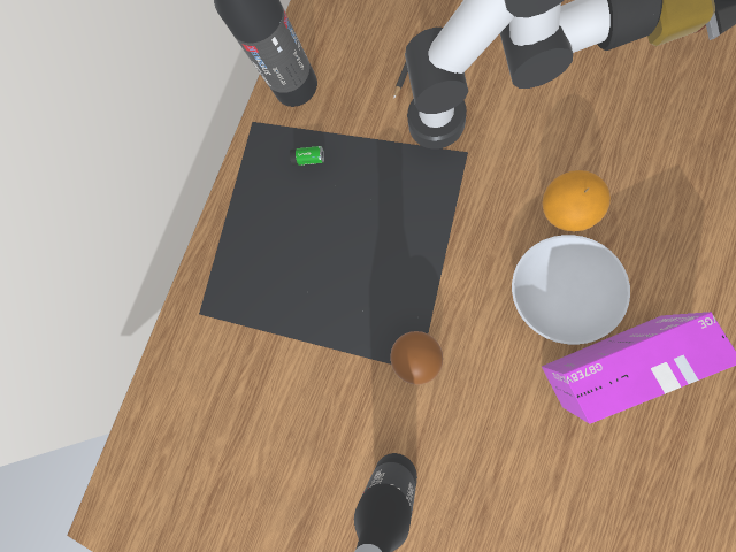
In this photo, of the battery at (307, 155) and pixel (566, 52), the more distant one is the battery at (307, 155).
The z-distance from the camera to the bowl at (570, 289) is 54.3 centimeters.
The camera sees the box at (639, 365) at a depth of 43.0 centimeters.
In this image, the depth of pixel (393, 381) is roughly 57.1 centimeters.
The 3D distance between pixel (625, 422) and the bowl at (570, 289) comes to 18.3 centimeters.
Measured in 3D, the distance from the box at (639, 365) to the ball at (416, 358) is 24.5 centimeters.
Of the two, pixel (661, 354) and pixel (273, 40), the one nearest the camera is pixel (661, 354).
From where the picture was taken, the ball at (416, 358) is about 50.1 centimeters away.
